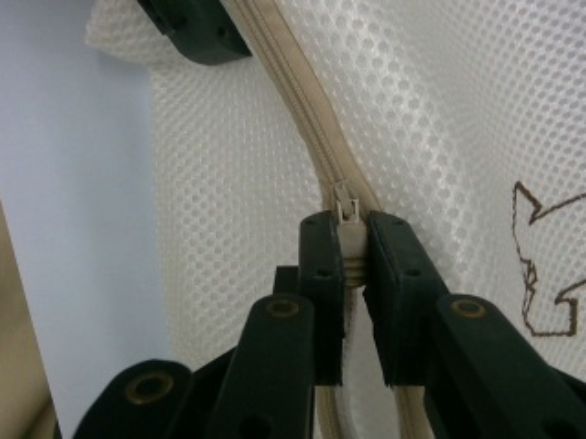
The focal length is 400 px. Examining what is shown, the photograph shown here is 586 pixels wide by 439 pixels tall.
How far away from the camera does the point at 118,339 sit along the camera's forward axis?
6.42 inches

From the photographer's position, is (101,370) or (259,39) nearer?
(259,39)

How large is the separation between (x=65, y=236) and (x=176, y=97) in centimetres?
7.0

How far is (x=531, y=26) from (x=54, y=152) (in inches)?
7.54

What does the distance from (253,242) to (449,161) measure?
0.080 m

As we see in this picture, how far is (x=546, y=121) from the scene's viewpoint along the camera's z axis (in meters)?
0.149

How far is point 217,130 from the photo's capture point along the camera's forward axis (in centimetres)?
16.2

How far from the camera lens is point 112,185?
0.525 ft

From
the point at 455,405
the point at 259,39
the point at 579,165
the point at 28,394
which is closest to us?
the point at 455,405

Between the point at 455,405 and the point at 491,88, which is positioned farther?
the point at 491,88

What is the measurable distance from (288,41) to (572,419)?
0.294 ft

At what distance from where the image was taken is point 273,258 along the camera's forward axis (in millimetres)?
147

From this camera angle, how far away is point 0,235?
0.199 metres

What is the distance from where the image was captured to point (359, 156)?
3.91 inches

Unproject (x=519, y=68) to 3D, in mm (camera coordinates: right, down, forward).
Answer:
(88, -59, 149)

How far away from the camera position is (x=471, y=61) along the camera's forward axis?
152 millimetres

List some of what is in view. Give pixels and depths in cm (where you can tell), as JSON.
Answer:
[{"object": "mesh bag", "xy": [480, 110]}, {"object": "brown stitched outline emblem", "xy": [581, 249], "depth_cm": 14.7}]

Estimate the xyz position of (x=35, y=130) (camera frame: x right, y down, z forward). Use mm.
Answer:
(-98, -34, 157)
